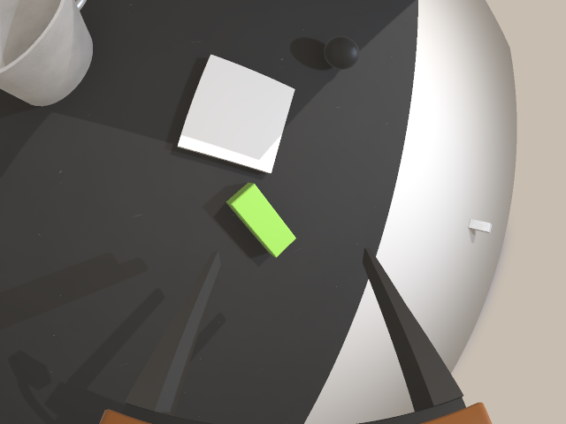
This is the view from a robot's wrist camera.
I need to know which of the tile at (237, 115) and point (456, 45) is farther from the camera. point (456, 45)
In terms of distance to the camera, which is greater: point (428, 151) or the block at (261, 219)? point (428, 151)
point (156, 180) vs point (450, 199), which is further away point (450, 199)
Is point (28, 229) farther from the camera than point (358, 233), or is it the other way around? point (358, 233)
Measure the block at (261, 219) to point (428, 151), straight line. Report lengths in centimeters. A rough figure will do. Number only. 166
Depth to point (243, 208), please. Report lengths in centimeters. A rough figure will do. Number only. 22
